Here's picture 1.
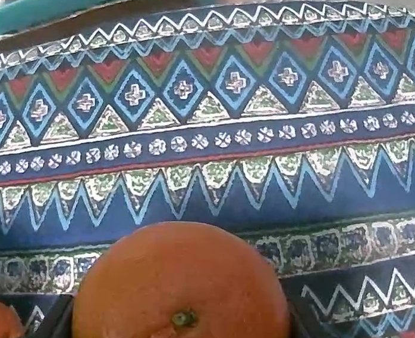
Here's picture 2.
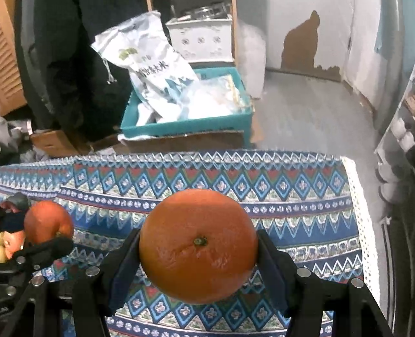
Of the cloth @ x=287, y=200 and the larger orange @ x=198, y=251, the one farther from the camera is the cloth.
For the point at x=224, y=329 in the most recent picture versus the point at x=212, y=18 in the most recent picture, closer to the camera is the point at x=224, y=329 in the most recent picture.
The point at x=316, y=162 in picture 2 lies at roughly 13 in from the camera.
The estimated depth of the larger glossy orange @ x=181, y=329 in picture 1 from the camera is 3 in.
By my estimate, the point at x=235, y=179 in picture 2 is 13 in from the camera.
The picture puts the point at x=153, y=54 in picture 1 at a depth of 10 in.
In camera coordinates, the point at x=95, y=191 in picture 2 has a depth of 14 in.
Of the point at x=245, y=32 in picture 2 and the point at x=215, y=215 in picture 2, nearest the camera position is the point at x=215, y=215 in picture 2.
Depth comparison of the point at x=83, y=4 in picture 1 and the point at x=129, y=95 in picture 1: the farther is the point at x=83, y=4 in picture 1.
